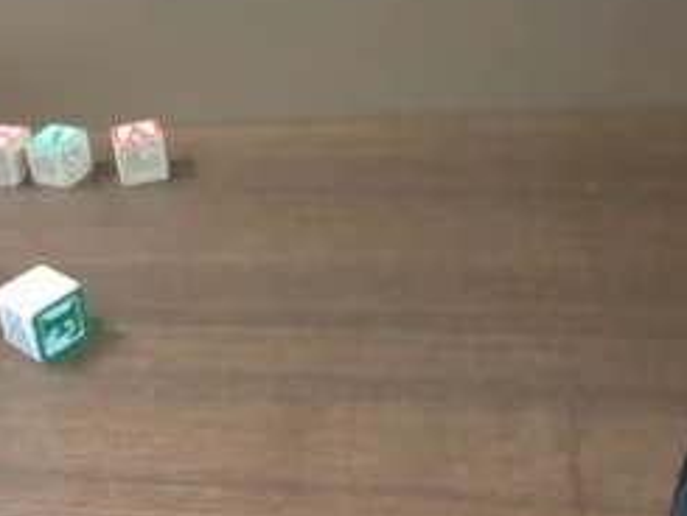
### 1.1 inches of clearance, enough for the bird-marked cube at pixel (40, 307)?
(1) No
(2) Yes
(1) No

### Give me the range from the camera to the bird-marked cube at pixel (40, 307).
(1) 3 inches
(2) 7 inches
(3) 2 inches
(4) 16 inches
(4) 16 inches

